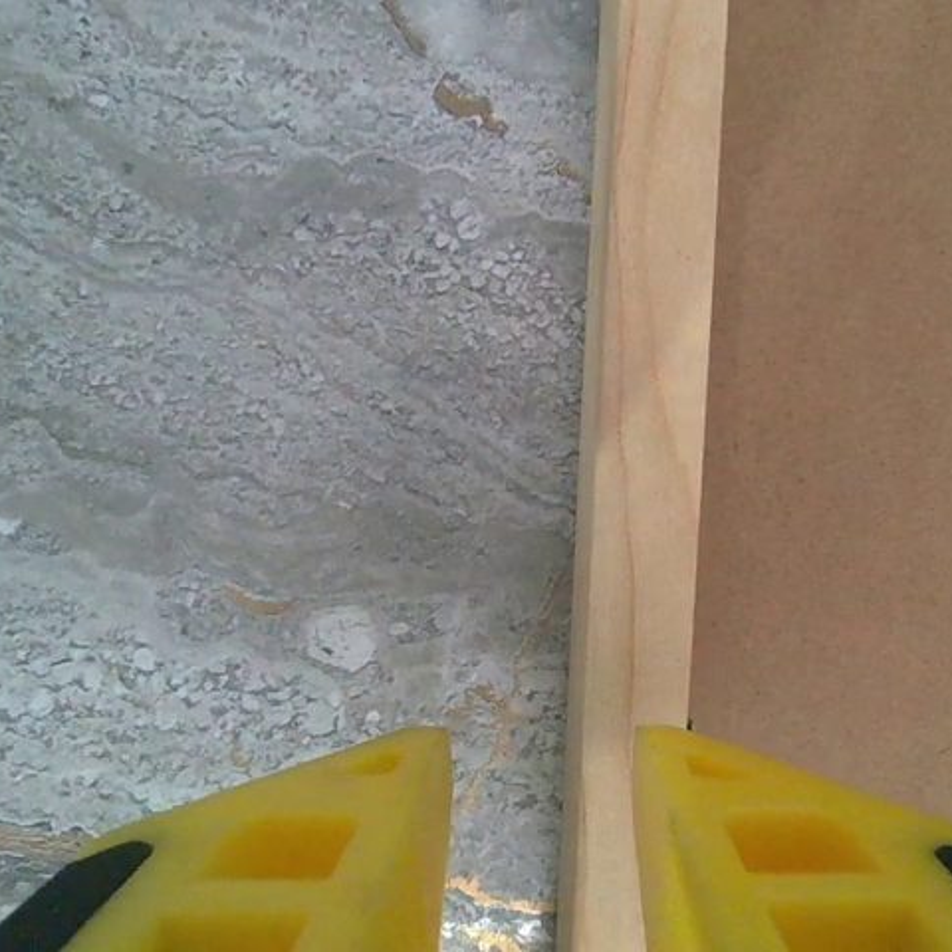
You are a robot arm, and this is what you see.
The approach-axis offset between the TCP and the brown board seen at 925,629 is 3.3 cm.
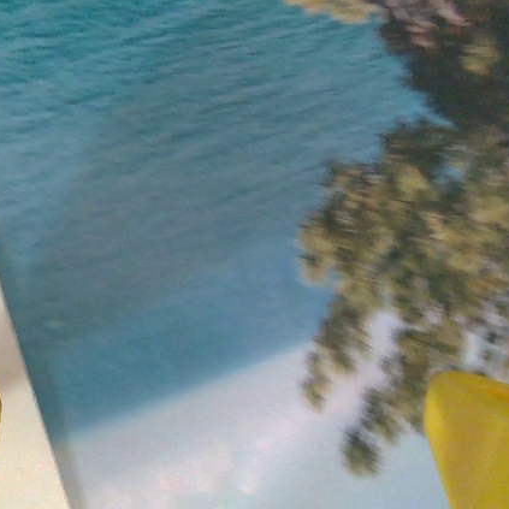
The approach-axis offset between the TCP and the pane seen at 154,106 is 5.4 cm.
